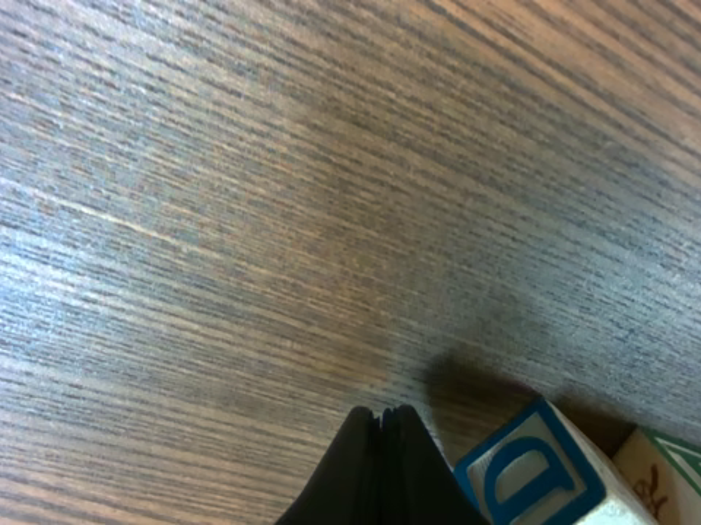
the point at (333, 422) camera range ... 10.8 centimeters.
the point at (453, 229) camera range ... 9.2 centimeters.
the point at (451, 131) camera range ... 8.6 centimeters.
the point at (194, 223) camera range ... 8.9 centimeters.
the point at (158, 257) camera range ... 9.1 centimeters.
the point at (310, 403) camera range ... 10.5 centimeters.
